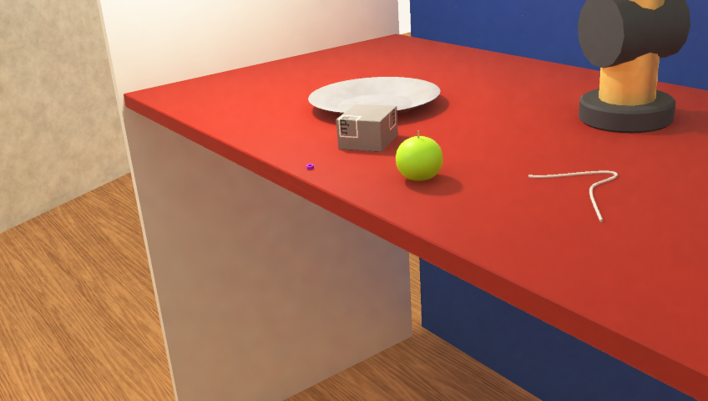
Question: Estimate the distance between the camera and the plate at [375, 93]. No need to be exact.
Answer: 1.4 m

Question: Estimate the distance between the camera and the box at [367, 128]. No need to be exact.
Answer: 1.1 m

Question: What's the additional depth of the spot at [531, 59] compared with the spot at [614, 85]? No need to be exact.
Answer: 0.5 m

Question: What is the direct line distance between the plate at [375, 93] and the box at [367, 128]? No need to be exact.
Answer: 0.3 m

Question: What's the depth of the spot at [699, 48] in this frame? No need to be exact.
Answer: 1.4 m

